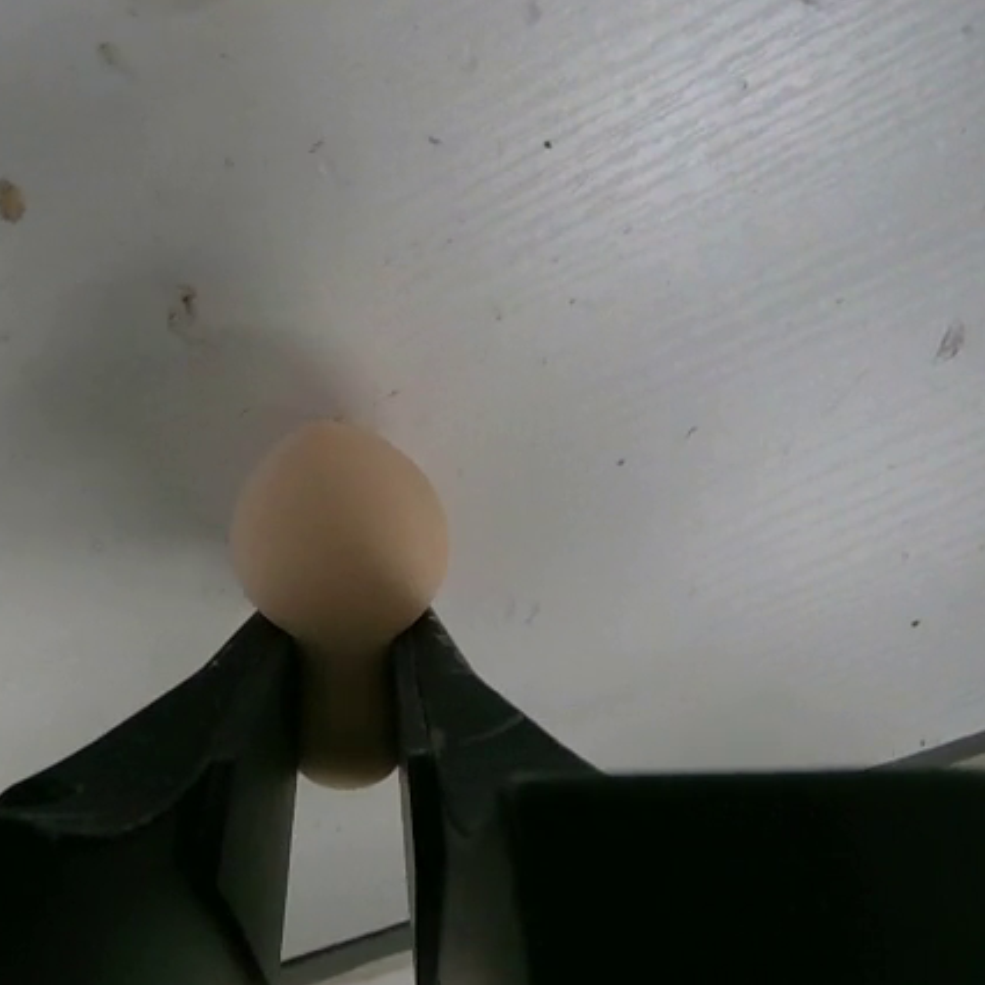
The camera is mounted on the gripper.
the beige egg-shaped sponge at pixel (339, 541) fingertip range - 0.029 metres.
